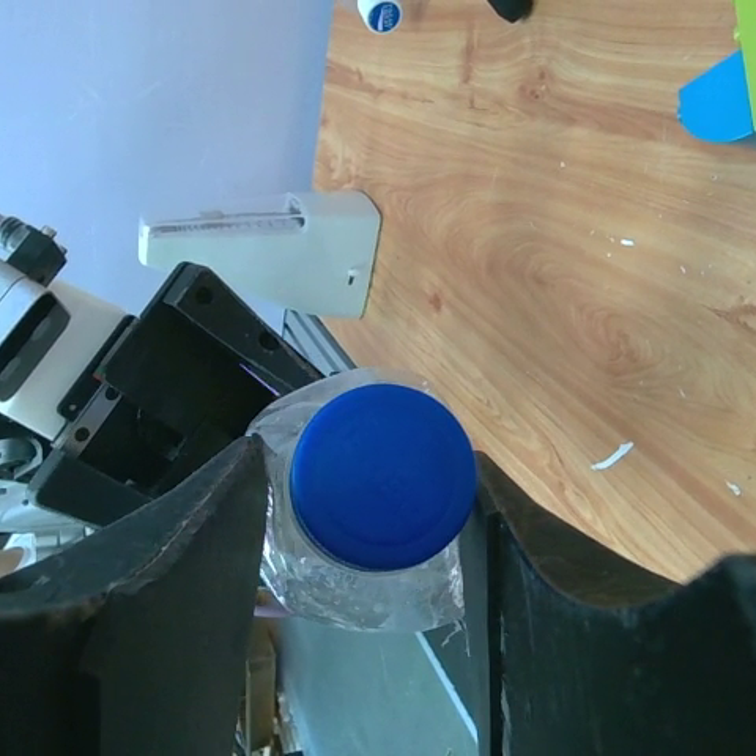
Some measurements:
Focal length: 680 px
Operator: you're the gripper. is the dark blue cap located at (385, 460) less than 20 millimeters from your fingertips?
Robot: No
